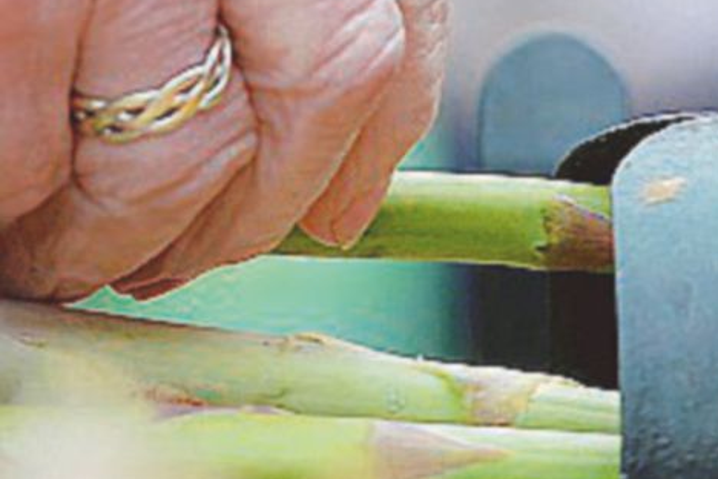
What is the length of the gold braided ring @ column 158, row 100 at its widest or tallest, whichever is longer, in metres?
0.020
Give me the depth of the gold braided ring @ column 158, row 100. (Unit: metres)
0.380
